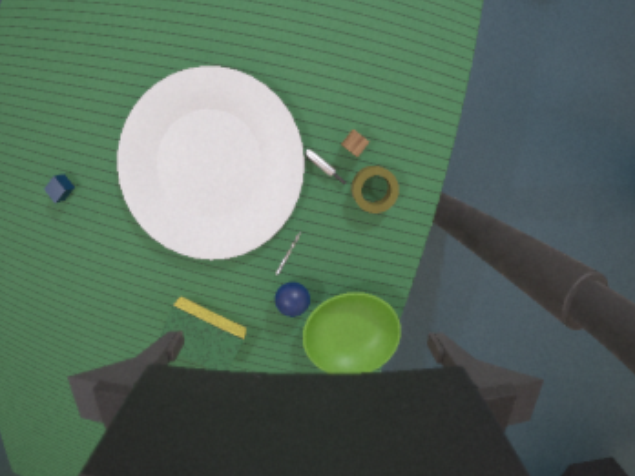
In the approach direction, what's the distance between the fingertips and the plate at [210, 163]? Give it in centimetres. approximately 27.6 cm
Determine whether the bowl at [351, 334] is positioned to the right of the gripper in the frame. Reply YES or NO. YES
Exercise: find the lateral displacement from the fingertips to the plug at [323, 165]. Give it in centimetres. right: 1.8 cm
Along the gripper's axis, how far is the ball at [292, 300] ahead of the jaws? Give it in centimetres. approximately 24.2 cm
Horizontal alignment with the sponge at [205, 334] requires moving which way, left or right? left
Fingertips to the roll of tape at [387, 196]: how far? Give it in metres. approximately 0.284 m
